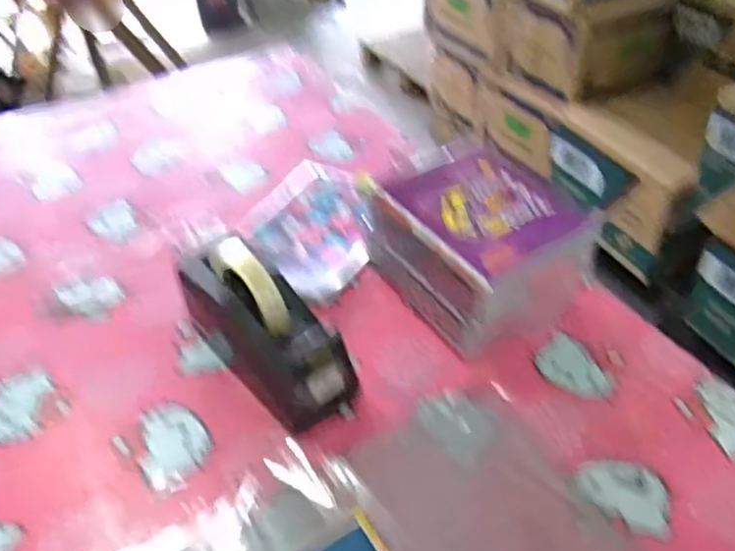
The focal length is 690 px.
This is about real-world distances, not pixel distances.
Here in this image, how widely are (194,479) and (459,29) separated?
188.5cm

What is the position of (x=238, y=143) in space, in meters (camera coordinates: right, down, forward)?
(-0.194, -0.200, 1.049)

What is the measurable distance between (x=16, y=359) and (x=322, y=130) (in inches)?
20.38

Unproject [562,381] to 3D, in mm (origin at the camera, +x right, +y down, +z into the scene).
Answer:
(195, 105, 677)

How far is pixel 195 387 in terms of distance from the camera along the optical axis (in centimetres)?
70.2

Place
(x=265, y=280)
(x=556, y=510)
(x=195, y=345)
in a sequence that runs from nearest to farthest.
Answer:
(x=556, y=510) → (x=265, y=280) → (x=195, y=345)

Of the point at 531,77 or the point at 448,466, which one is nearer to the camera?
the point at 448,466

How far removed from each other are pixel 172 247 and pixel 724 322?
1.244m

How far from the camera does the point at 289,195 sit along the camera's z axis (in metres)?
0.919

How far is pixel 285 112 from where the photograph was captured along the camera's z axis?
1126 mm

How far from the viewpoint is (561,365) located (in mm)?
687

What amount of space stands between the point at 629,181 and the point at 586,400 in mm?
1204

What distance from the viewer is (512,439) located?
0.624 meters

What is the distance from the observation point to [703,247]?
1.521 meters

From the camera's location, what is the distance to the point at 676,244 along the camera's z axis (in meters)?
1.600

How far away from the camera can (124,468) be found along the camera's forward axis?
2.099ft

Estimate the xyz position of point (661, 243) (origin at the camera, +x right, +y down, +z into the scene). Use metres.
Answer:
(0.731, -0.080, 1.648)

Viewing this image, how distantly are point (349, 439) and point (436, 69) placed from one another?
84.21 inches

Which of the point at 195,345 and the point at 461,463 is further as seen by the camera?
the point at 195,345

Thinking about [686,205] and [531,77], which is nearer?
[686,205]

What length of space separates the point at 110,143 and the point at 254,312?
554mm

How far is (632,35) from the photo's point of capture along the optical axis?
1800 mm

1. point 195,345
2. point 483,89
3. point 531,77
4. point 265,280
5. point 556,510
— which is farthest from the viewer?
point 483,89
